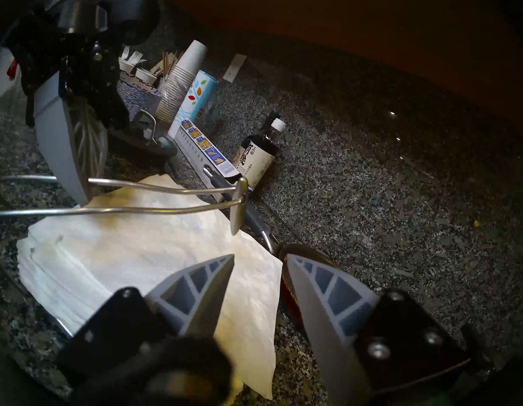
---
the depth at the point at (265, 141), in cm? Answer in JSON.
{"answer_cm": 47.1}
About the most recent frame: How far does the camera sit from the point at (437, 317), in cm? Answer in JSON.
{"answer_cm": 31.4}
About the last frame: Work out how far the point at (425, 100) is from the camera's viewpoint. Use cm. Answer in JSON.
{"answer_cm": 36.4}
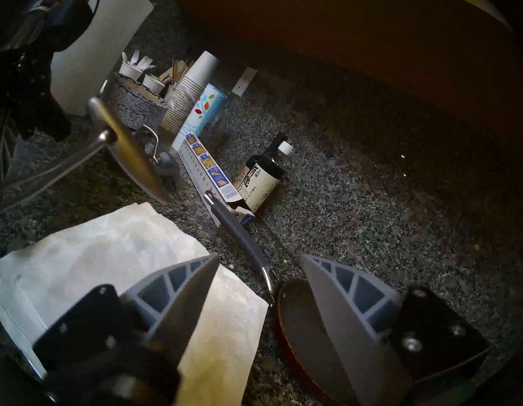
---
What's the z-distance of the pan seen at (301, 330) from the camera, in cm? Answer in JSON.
{"answer_cm": 28.1}
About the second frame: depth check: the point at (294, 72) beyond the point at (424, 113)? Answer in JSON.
{"answer": true}
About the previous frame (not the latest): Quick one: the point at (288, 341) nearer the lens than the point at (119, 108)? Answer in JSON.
{"answer": false}
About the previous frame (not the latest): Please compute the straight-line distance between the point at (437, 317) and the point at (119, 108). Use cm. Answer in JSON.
{"answer_cm": 55.6}
